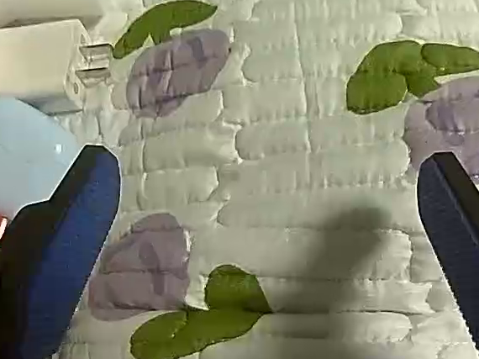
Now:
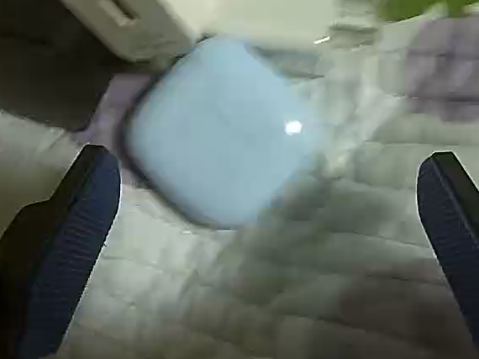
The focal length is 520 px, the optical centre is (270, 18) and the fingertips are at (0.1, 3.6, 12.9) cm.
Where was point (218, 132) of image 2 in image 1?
[7, 161]
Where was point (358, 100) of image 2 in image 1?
[102, 119]
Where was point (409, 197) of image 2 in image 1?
[140, 177]
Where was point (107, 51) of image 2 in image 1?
out of view
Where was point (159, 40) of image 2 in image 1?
out of view
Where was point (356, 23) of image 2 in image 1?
[98, 66]
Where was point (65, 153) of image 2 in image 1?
out of view
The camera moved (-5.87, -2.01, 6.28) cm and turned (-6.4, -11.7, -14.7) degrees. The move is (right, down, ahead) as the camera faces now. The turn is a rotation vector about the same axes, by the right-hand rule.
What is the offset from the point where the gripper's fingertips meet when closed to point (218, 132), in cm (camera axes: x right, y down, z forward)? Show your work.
Same point in image 1: (7, 161)
Lens distortion: too large to triangulate
Estimated depth ≈ 14.1 cm
Right of the camera = (x - centre x) × depth / focal length = (218 - 270) × 14.1 / 520 = -1.4 cm
Down from the camera = (y - centre y) × depth / focal length = (132 - 18) × 14.1 / 520 = 3.1 cm
From the fingertips = (right, down, depth) - fingertips = (-1.4, 3.1, 14.1) - (0.1, 3.6, 12.9) = (-1.5, -0.5, 1.2) cm
Between the fingers? maybe
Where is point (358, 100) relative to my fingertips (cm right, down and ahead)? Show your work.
Same point in image 1: (102, 119)
Lens distortion: too large to triangulate
Estimated depth ≈ 15.7 cm
Right of the camera = (x - centre x) × depth / focal length = (358 - 270) × 15.7 / 520 = 2.7 cm
Down from the camera = (y - centre y) × depth / focal length = (100 - 18) × 15.7 / 520 = 2.5 cm
From the fingertips = (right, down, depth) - fingertips = (2.7, 2.5, 15.7) - (0.1, 3.6, 12.9) = (2.6, -1.1, 2.8) cm
Between the fingers? no
